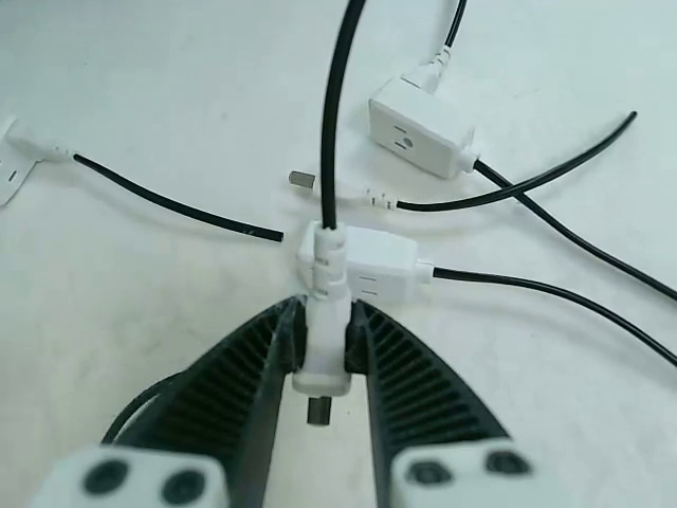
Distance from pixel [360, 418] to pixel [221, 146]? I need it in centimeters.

around 16.0 cm

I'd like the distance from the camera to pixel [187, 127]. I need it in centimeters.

around 27.0 cm

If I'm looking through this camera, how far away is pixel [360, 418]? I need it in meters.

around 0.196 m

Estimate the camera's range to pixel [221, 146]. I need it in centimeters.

around 26.1 cm

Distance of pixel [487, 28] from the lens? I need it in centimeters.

around 26.1 cm

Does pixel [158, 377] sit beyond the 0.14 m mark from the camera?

yes

